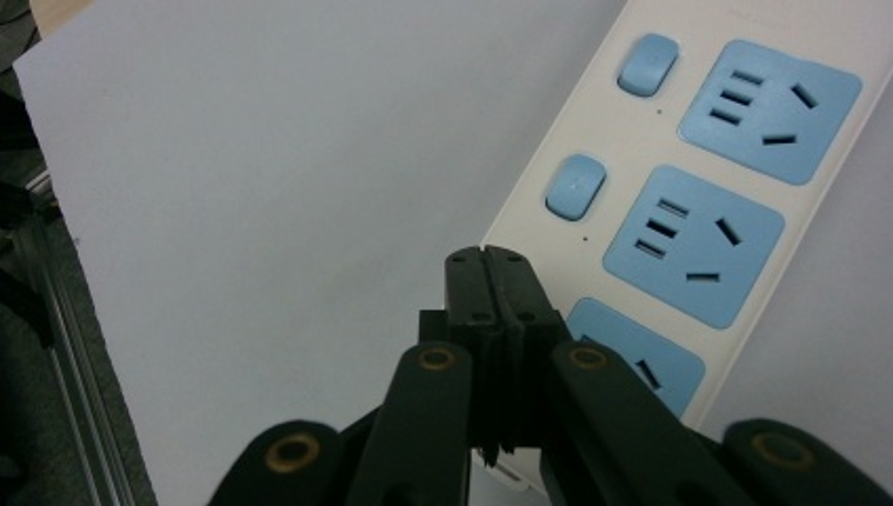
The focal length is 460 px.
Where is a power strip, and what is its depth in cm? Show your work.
Location: (675, 184)
Opposite edges: (573, 94), (808, 224)
Size in pixels = √((808 − 573)² + (224 − 94)²) = 269 px
True size ≈ 6.9 cm
Depth = focal length × true size / size in pixels = 460 × 6.9 / 269 = 11.8 cm
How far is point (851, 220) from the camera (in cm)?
13.7
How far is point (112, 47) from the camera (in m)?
0.23
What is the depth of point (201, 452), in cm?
16.9
